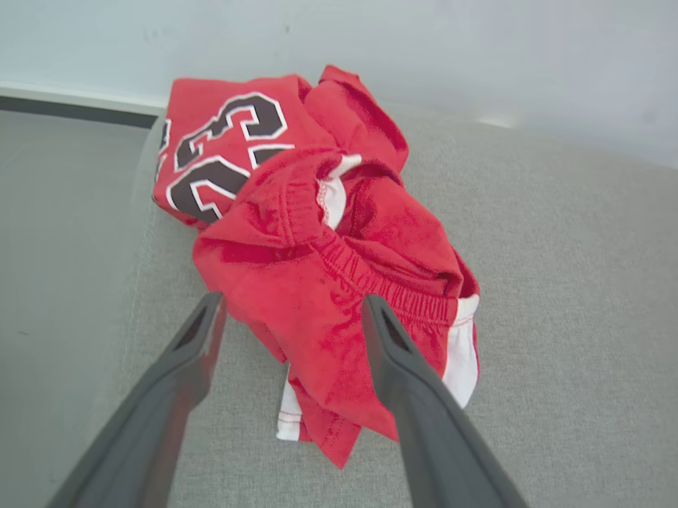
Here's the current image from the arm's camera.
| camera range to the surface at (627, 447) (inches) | 11.4 |
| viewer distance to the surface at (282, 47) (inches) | 19.3 |
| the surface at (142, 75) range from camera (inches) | 20.5 |
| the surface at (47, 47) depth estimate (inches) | 18.9 |
